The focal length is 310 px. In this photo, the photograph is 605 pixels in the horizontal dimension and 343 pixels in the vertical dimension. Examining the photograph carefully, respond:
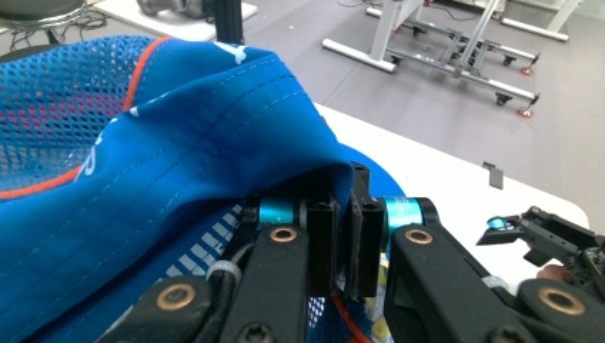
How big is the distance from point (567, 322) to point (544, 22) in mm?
3664

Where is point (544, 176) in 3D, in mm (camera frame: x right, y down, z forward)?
(1136, 23, 1443)

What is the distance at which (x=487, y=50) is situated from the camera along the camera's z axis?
7.175ft

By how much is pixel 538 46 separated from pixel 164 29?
2758 millimetres

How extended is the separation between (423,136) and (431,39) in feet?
3.745

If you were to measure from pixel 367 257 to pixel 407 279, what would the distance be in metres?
0.019

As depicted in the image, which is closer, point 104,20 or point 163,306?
point 163,306

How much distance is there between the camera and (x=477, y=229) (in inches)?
16.88

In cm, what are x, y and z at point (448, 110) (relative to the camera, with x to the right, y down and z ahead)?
(81.1, -33.7, 171.5)

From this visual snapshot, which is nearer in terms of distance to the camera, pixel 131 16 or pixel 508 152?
pixel 508 152

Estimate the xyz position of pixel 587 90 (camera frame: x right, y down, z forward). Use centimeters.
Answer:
(184.8, -52.4, 199.9)

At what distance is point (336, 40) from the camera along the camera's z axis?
7.007 ft

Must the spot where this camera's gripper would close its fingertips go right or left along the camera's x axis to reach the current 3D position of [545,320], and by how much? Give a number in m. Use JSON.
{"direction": "right", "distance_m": 0.032}

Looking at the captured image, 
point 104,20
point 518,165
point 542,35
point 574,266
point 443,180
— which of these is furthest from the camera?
point 542,35

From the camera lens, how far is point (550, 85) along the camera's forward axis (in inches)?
79.15

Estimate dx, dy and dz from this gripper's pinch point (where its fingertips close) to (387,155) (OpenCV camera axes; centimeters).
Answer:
(13.2, -3.5, 40.6)

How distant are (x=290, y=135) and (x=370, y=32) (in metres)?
2.466

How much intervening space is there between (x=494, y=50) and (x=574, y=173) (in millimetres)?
1085

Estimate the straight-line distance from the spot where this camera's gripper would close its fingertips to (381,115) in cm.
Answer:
160.4

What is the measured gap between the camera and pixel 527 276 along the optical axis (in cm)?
37.4

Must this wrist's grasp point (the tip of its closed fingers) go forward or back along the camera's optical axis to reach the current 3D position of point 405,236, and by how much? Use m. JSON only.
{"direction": "back", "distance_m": 0.041}

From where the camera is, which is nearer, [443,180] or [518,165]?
[443,180]

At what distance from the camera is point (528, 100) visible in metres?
1.733

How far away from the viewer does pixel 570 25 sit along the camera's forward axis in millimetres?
2750

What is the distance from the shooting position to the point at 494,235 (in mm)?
306

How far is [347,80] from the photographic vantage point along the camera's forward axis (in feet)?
5.964

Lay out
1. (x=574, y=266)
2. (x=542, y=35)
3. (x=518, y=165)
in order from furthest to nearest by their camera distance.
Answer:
(x=542, y=35)
(x=518, y=165)
(x=574, y=266)
